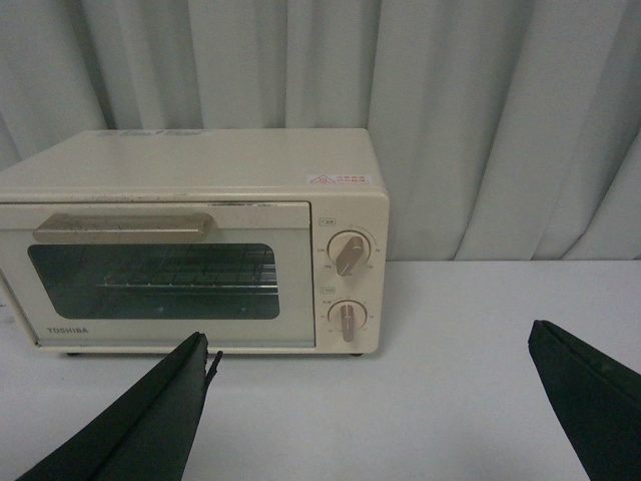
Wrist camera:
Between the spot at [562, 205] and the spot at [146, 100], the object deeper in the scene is the spot at [562, 205].
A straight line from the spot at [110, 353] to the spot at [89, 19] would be 15 in long.
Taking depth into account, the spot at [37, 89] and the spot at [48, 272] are 10 in apart.
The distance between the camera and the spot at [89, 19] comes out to 18 in.
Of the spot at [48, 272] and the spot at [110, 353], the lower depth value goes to the spot at [48, 272].
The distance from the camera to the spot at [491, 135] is 20 in.
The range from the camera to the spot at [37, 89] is 18 in.
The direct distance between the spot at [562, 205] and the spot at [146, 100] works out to 22 in.
